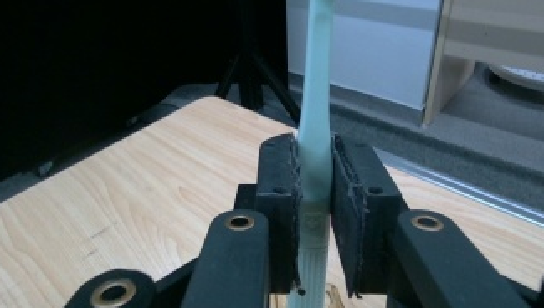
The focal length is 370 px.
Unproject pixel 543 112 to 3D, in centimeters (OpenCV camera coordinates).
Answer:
(113.6, -17.2, 147.3)

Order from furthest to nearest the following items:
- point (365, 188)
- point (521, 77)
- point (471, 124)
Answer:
point (521, 77) → point (471, 124) → point (365, 188)

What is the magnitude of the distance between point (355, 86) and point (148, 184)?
1.314 m

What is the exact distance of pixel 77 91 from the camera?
1.243 meters

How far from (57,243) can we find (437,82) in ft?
4.515

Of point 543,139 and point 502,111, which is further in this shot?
point 502,111

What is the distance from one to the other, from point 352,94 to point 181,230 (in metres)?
1.367

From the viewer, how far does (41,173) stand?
4.271ft

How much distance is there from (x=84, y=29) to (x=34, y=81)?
8.88 inches

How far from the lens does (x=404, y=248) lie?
0.066 metres

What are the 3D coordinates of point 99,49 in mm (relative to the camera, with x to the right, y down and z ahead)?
(-587, -358, 1243)

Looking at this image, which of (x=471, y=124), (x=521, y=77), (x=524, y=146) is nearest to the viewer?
(x=524, y=146)

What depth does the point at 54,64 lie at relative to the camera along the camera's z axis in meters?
1.157

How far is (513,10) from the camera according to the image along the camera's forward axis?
1.100 m

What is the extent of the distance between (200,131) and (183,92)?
117.4 centimetres

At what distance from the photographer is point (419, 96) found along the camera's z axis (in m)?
1.436

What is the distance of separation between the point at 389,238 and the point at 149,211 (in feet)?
1.263

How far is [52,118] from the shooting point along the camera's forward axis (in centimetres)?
121.5

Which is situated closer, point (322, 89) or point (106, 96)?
point (322, 89)

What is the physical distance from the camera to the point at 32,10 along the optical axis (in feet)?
3.486

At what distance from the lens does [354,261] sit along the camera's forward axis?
8.0 centimetres

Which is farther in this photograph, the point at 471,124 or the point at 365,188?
the point at 471,124

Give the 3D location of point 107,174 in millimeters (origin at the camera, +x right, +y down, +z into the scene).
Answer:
(-214, 27, 483)
